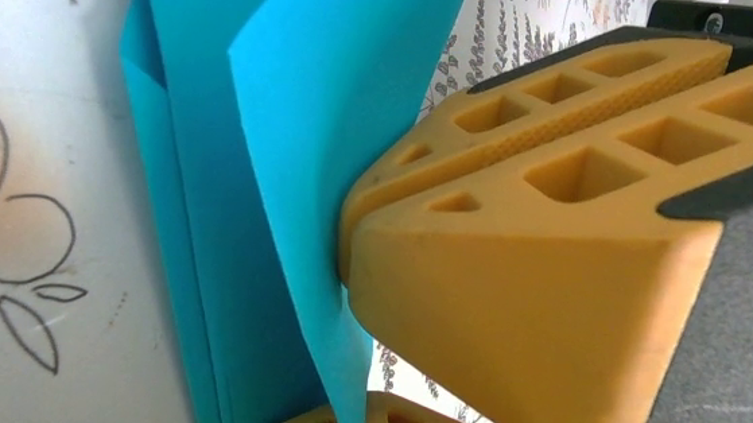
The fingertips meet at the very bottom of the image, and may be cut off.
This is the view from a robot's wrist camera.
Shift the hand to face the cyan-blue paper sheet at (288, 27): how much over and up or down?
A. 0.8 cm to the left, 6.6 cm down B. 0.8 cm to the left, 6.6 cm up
B.
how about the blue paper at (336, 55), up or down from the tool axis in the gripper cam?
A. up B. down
A.
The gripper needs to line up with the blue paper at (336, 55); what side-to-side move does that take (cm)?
0.3 cm to the left
